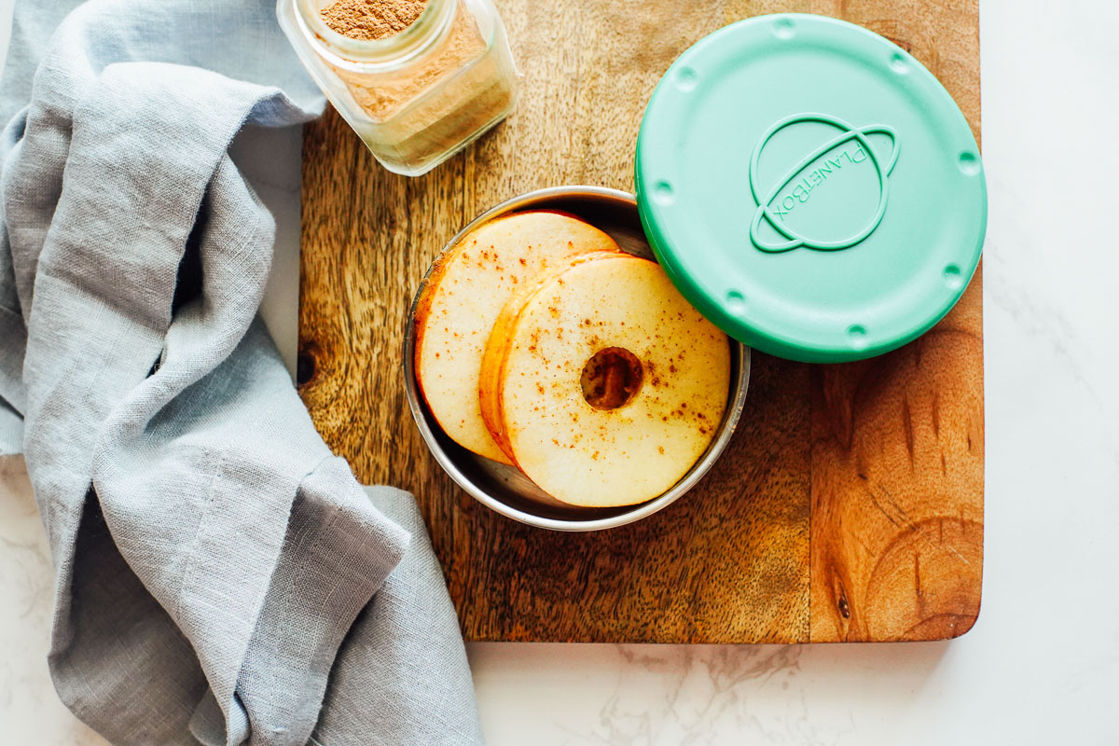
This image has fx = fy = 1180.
How far off is the metal bowl rim from whoever took this picture? 31.3 centimeters
How far off is the stainless steel container from whoever took this picture? 33.3 centimeters
How far off is the surface at x=158, y=17 from whoever took this picture? 33.1 centimeters
How far off is the jar lid at pixel x=810, y=189 from whoever took this picture? 30.4 centimeters
How far off is the surface at x=37, y=193 from whoever took this picture? 32.4 centimeters
